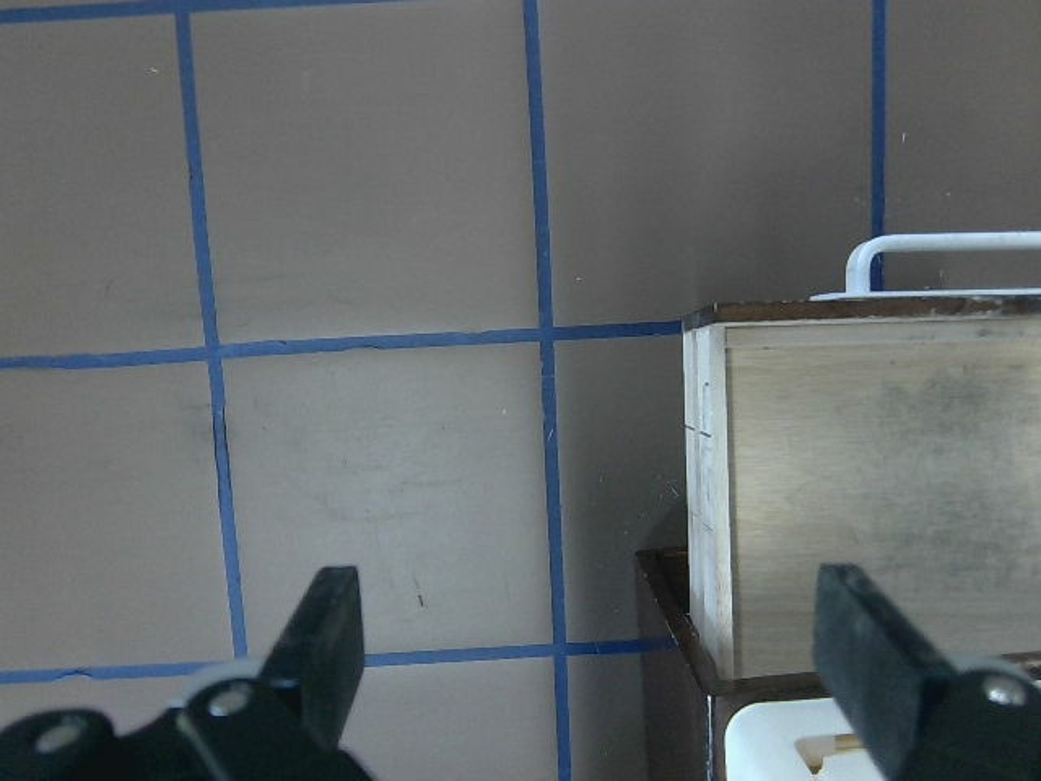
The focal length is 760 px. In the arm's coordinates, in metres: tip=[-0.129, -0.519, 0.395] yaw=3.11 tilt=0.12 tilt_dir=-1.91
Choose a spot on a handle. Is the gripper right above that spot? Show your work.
Handle: at (1010, 243)
Where the gripper would land: (542, 391)
Gap right in the image ≈ 0.242 m
Gap up in the image ≈ 0.090 m
Image right, in the arm's axes = (cos(yaw), sin(yaw)) = (cos(3.11), sin(3.11)) = (-1.000, 0.032)
Image up, in the arm's axes = (-sin(yaw), cos(yaw)) = (-0.032, -1.000)
Move = gap right × image right + gap up × image up = 0.242 × (-1.000, 0.032) + 0.090 × (-0.032, -1.000) = (-0.245, -0.082) m
Target = tip + move = (-0.129, -0.519) + (-0.245, -0.082) = (-0.374, -0.601) m
Length of the move = √((-0.245)² + (-0.082)²) = 0.258 m
Lined up (within 0.02 m)? 0.258 ≥ 0.02, so no
